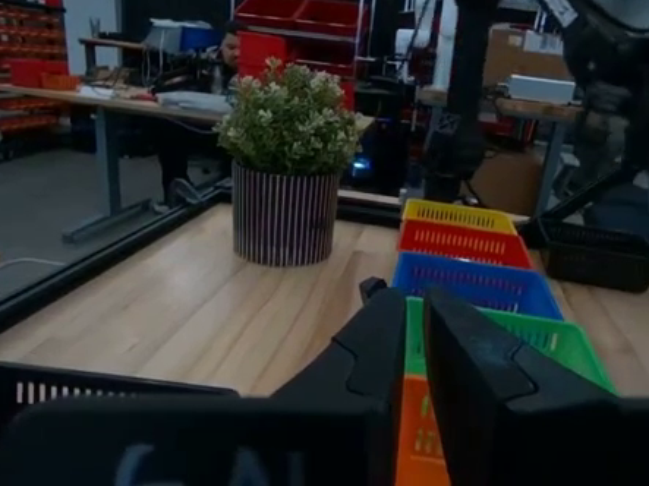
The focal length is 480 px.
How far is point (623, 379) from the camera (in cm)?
46.4
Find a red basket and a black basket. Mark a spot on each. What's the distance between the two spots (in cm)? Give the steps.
Red basket: pixel (428, 237), depth ≈ 65.5 cm
Black basket: pixel (591, 256), depth ≈ 67.8 cm
Difference in the image plane ≈ 23.8 cm
Depth difference = 67.8 - 65.5 = 2.3 cm
Total distance = √(difference in the image plane² + depth difference²) = √(23.8² + 2.3²) = 23.9 cm
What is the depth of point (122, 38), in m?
3.920
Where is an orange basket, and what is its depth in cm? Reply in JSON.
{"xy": [412, 435], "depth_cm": 31.5}
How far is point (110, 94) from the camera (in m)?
2.569
